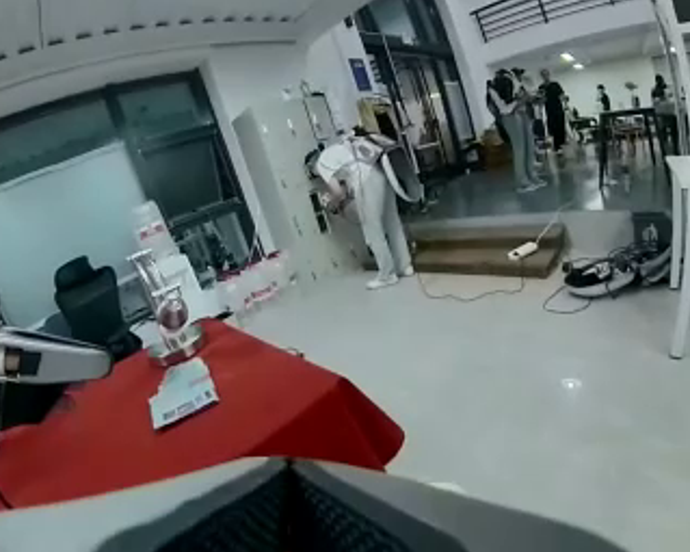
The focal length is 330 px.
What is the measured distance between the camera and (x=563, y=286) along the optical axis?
6.628 ft

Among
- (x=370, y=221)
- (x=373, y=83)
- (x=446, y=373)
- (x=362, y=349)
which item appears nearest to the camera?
(x=446, y=373)

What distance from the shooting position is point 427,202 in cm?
430.8

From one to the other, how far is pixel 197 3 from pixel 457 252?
311.0 centimetres

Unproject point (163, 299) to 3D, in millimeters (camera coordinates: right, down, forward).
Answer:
(-328, 40, 537)

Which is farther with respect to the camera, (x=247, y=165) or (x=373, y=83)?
(x=373, y=83)

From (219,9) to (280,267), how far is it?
99.74 inches

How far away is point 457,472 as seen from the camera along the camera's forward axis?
1045mm

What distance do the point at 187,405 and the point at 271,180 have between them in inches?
103.72

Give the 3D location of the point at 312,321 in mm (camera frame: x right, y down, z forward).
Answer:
(-251, 358, 2564)

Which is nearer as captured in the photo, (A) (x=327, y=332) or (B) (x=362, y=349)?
(B) (x=362, y=349)

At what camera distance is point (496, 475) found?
3.253ft

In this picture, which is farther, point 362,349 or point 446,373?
point 362,349

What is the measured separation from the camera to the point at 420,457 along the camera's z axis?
1154mm

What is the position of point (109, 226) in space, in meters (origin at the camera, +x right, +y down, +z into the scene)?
(-2.090, -0.486, 2.480)

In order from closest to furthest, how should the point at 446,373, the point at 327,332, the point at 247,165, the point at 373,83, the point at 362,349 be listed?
the point at 446,373 < the point at 362,349 < the point at 327,332 < the point at 247,165 < the point at 373,83

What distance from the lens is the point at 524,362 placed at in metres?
1.50

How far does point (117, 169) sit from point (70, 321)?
5.225 feet

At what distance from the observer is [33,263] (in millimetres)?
2037

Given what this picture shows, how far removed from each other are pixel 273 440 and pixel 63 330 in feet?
7.58

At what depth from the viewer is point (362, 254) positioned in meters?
3.52

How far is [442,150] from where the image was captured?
18.713ft

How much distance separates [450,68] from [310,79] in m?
4.13
